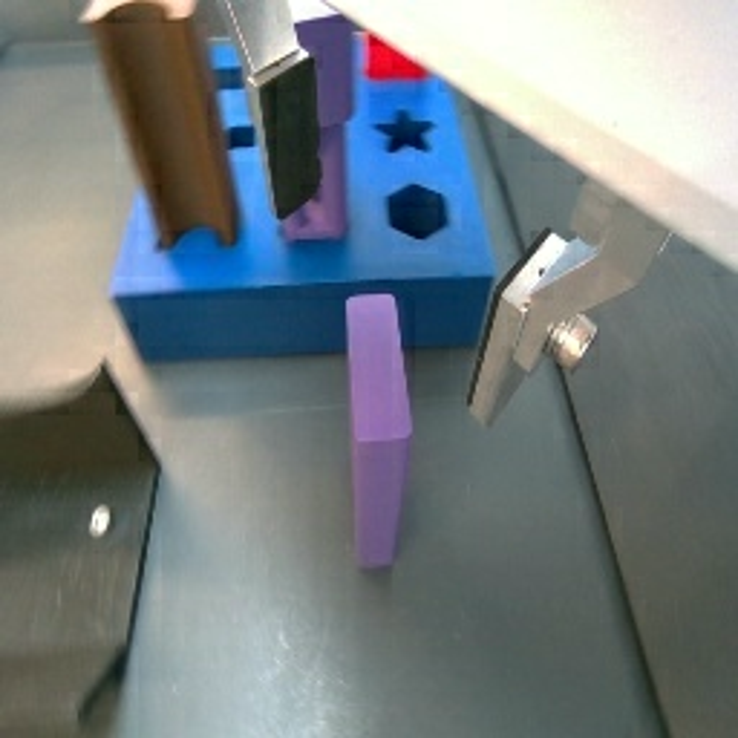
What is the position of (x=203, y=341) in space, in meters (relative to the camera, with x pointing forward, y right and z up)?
(0.288, -0.101, 0.013)

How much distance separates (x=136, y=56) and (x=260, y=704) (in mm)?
242

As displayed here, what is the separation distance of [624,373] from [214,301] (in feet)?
0.79

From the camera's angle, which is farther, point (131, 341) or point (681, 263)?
point (131, 341)

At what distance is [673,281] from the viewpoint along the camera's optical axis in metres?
0.25

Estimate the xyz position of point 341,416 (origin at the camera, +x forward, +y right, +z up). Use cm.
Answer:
(28.0, -1.2, -2.2)

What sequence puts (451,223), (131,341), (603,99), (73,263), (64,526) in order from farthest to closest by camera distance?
(73,263)
(131,341)
(451,223)
(64,526)
(603,99)

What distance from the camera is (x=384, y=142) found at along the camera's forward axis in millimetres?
326

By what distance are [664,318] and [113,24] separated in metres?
0.30

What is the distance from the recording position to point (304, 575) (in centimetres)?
23.5

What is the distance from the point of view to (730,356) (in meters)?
0.22

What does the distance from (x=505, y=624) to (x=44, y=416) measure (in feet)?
0.79

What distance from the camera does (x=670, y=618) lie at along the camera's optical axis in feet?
0.68

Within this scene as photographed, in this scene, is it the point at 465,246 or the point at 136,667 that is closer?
the point at 136,667

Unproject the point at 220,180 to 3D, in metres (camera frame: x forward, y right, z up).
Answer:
(0.254, -0.079, 0.080)

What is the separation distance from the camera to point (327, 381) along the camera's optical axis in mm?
292

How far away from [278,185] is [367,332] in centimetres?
5.4

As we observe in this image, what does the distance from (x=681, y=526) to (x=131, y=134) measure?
310 millimetres

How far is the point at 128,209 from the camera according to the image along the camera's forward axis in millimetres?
372

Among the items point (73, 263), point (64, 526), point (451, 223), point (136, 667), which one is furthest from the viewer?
point (73, 263)

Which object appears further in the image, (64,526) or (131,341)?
(131,341)

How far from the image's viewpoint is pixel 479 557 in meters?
0.24

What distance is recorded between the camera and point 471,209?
29.3 cm
